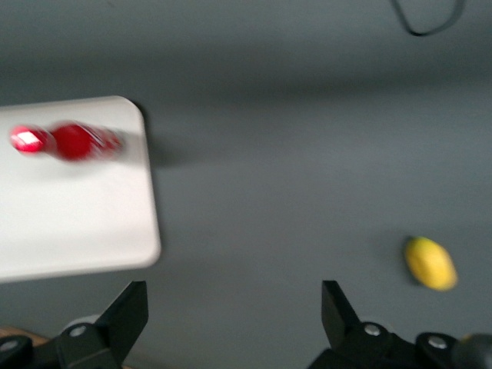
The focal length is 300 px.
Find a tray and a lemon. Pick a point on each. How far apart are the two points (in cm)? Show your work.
Tray: pixel (78, 222), depth ≈ 46.4 cm
Lemon: pixel (430, 263), depth ≈ 44.9 cm
Gap in the image plane ≈ 55.1 cm
Depth gap = 46.4 - 44.9 = 1.5 cm
Total distance = sqrt(gap in the image plane^2 + depth gap^2) = sqrt(55.1^2 + 1.5^2) = 55.1 cm
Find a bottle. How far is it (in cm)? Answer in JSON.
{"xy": [72, 143], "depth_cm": 31.8}
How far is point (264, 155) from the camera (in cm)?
47.0
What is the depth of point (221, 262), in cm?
48.3
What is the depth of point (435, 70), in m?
0.468
